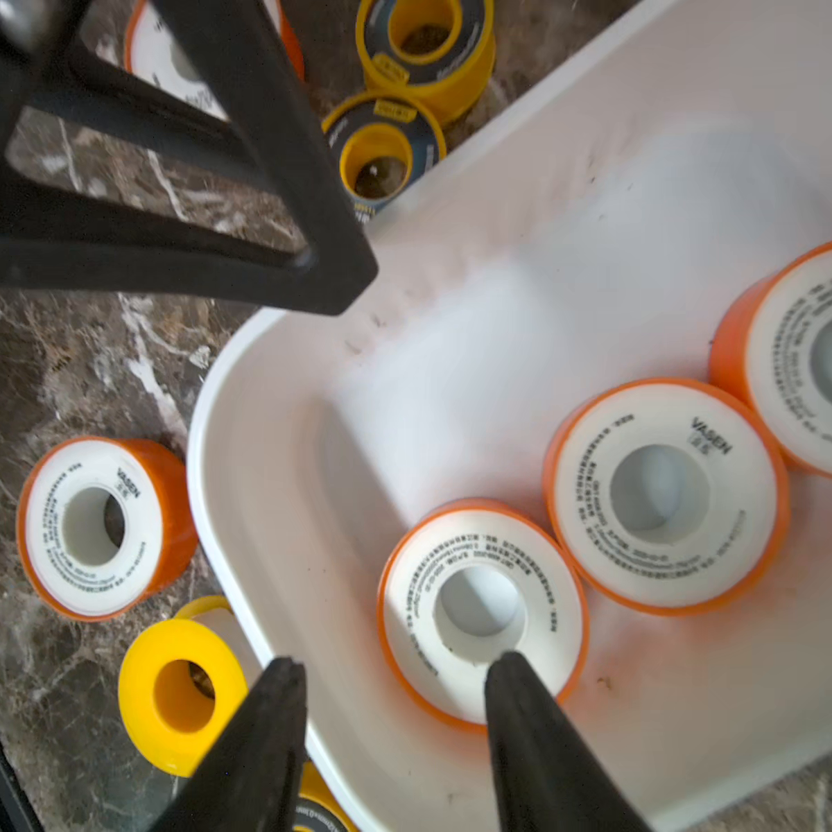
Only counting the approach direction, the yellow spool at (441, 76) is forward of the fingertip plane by 0.153 m.
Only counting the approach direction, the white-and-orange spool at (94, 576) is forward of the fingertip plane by 0.082 m.
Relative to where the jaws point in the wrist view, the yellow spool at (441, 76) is 0.116 m up.
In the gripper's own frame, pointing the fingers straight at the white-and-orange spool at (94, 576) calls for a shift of 0.127 m to the left and 0.056 m down.
